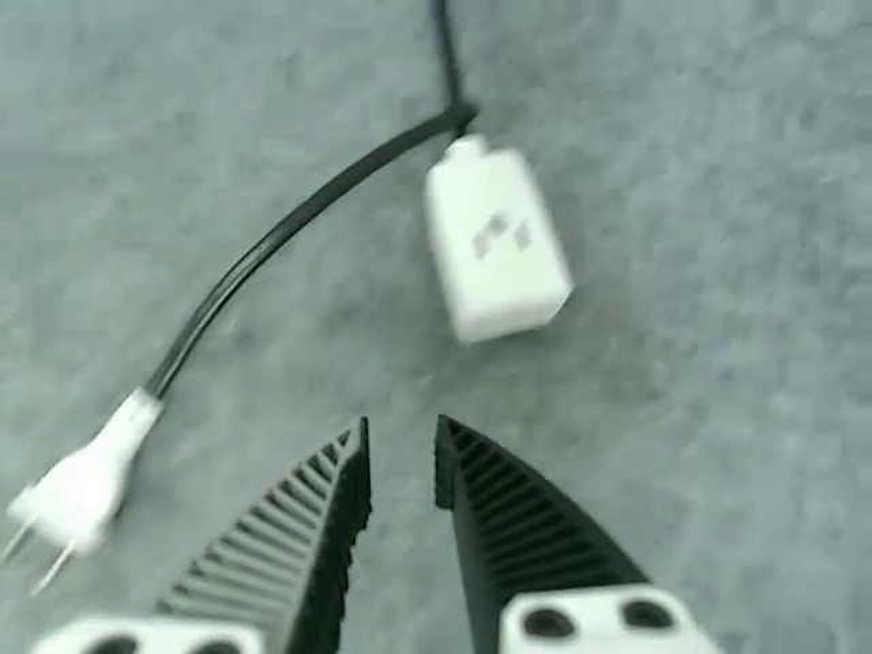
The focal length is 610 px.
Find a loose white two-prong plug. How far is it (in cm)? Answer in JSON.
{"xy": [81, 493], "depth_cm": 15.5}
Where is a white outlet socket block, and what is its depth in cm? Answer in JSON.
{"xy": [493, 258], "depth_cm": 16.6}
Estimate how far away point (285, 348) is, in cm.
17.9
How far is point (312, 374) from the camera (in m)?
0.180
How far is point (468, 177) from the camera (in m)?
0.171
